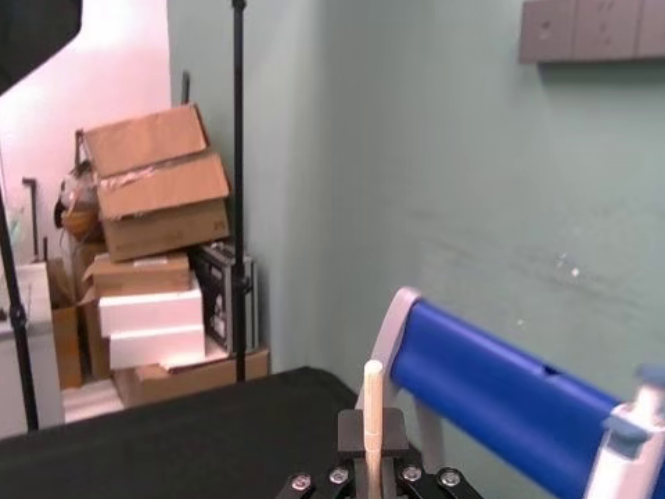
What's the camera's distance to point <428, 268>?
Estimated at 1.05m.
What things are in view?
Boxes, black poles, a wooden stick, a gripper, a blue panel, wall sockets, a black surface
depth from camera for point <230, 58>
1.84m, roughly.
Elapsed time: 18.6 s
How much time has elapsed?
18.6 seconds
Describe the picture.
A gripper holds a wooden stick near a black surface and a blue panel, with boxes piled against the wall in the background.
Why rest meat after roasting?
Resting helps the meat keep its juices when it is cut.
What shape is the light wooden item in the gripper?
It is a thin, straight rod with a rounded tip.
